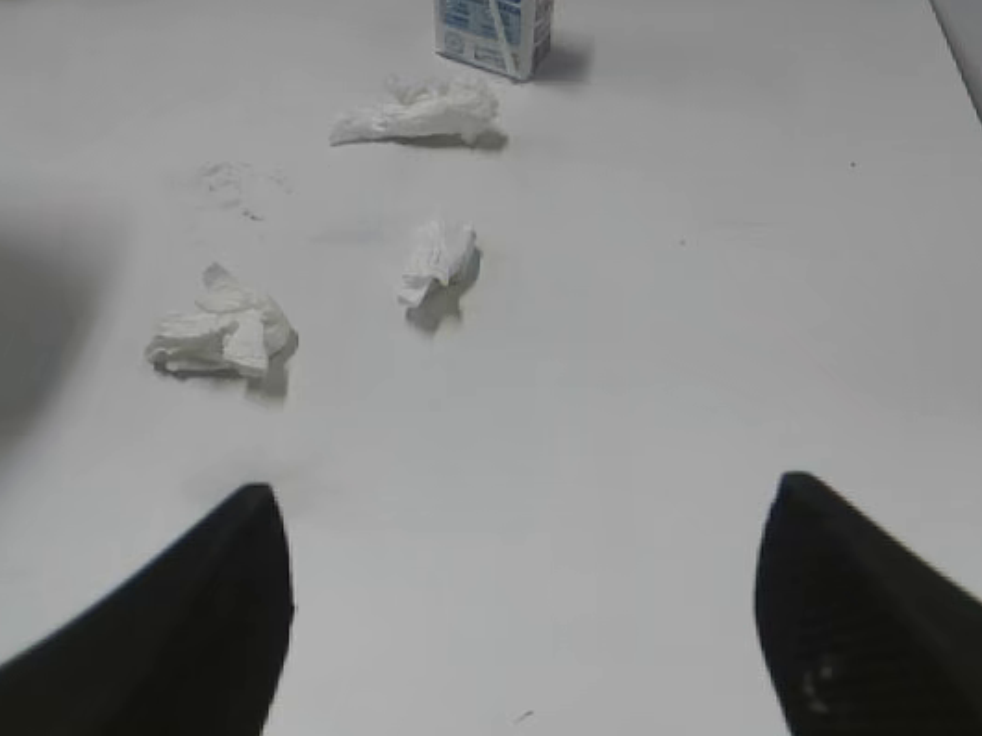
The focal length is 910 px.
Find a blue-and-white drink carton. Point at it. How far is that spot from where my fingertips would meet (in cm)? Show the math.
Where the fingertips would meet: pixel (530, 555), depth ~ 12.1 cm
Blue-and-white drink carton: pixel (493, 4), depth ~ 51.5 cm
Ahead = object depth - fingertip depth = 51.5 - 12.1 = 39.4 cm
Right of the fingertips ~ -2.5 cm
Down from the fingertips ~ -22.9 cm
Distance = sqrt(ahead**2 + right**2 + down**2) = sqrt(39.4**2 + (-2.5)**2 + (-22.9)**2) = 45.6 cm
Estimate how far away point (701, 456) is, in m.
0.389
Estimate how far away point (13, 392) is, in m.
0.410
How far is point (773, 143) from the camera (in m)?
0.515
